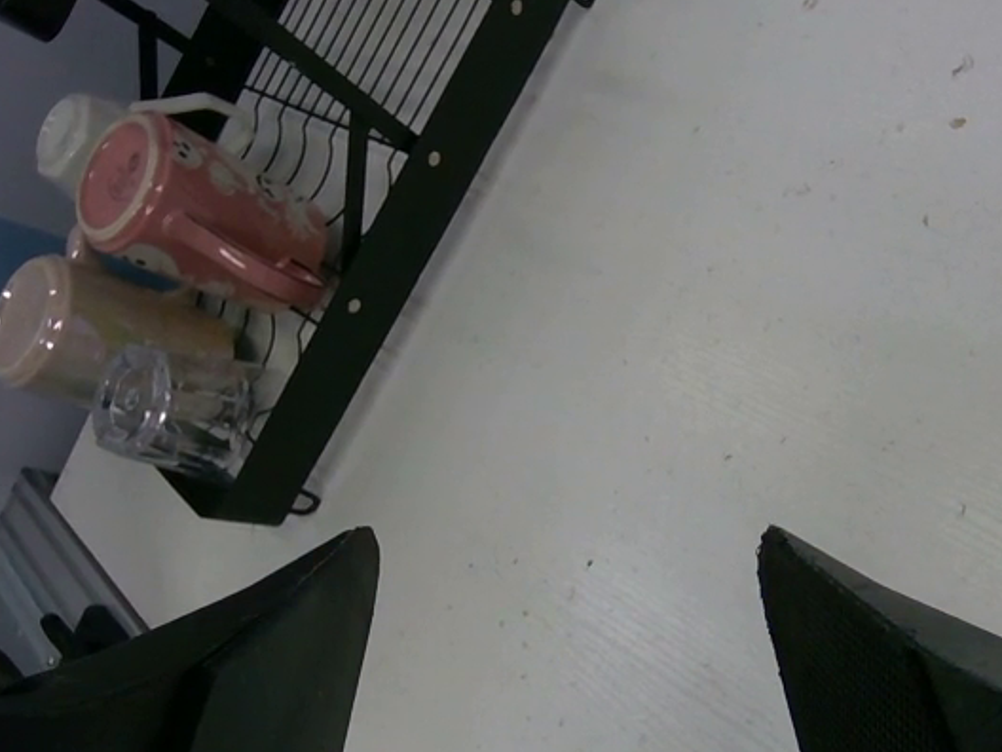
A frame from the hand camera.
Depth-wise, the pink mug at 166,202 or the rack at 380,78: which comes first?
The pink mug.
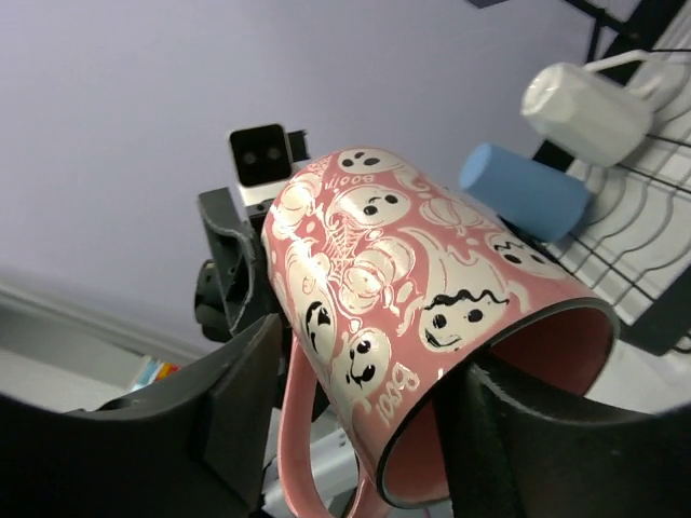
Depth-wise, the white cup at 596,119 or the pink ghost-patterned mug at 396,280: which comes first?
The pink ghost-patterned mug.
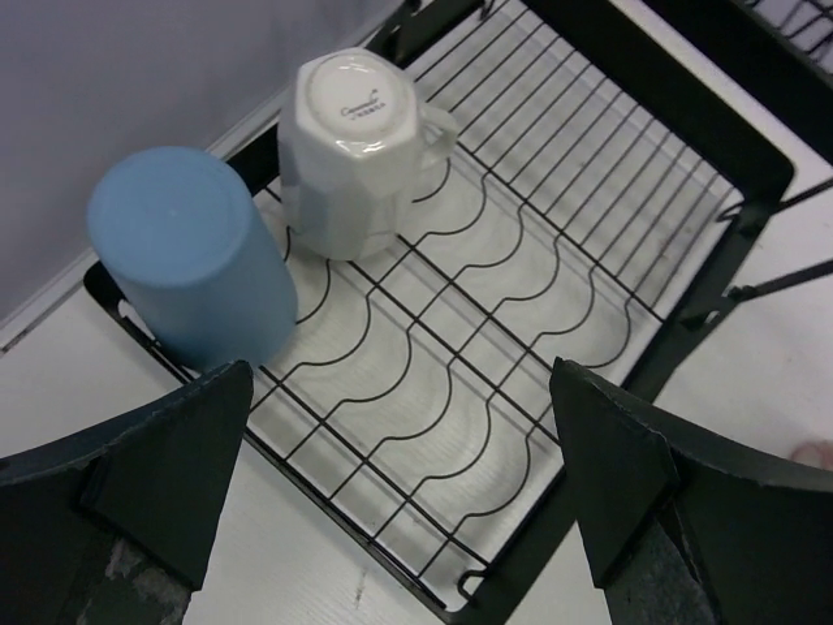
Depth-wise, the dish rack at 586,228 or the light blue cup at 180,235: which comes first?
The light blue cup.
